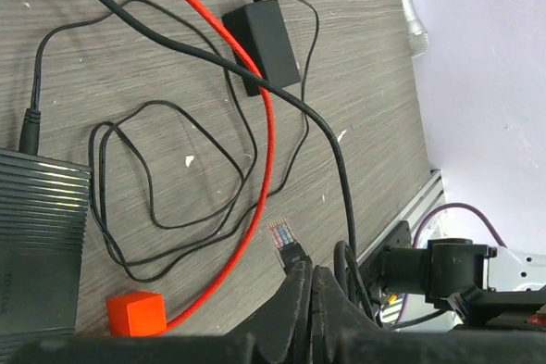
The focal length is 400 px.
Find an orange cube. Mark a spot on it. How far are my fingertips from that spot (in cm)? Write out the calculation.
Where the fingertips would meet: pixel (309, 270), depth ~ 14.9 cm
Orange cube: pixel (135, 309), depth ~ 24.4 cm
Ahead = object depth - fingertip depth = 24.4 - 14.9 = 9.5 cm
Right of the fingertips ~ -10.8 cm
Down from the fingertips ~ 3.6 cm
Straight-line distance = sqrt(ahead**2 + right**2 + down**2) = sqrt(9.5**2 + (-10.8)**2 + 3.6**2) = 14.8 cm
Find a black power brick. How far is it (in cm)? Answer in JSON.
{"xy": [254, 24], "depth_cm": 32.7}
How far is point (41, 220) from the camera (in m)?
0.20
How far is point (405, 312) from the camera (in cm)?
62.8
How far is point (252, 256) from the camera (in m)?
0.36
